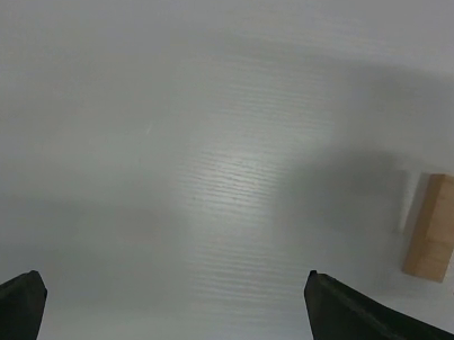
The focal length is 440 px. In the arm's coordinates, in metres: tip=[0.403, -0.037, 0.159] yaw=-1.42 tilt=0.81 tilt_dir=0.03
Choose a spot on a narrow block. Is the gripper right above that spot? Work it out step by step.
Narrow block: at (444, 204)
Going straight down, the gripper lands at: (152, 239)
Offset right in the image ≈ 0.205 m
Offset up in the image ≈ 0.023 m
Image right, in the arm's axes = (cos(yaw), sin(yaw)) = (cos(-1.42), sin(-1.42)) = (0.150, -0.989)
Image up, in the arm's axes = (-sin(yaw), cos(yaw)) = (0.989, 0.150)
Move = offset right × image right + offset up × image up = 0.205 × (0.150, -0.989) + 0.023 × (0.989, 0.150) = (0.053, -0.199) m
Goal = tip + move = (0.403, -0.037) + (0.053, -0.199) = (0.456, -0.236) m
Distance to move = √(0.053² + (-0.199)²) = 0.206 m
Lined up (within 0.02 m)? 0.206 ≥ 0.02, so no
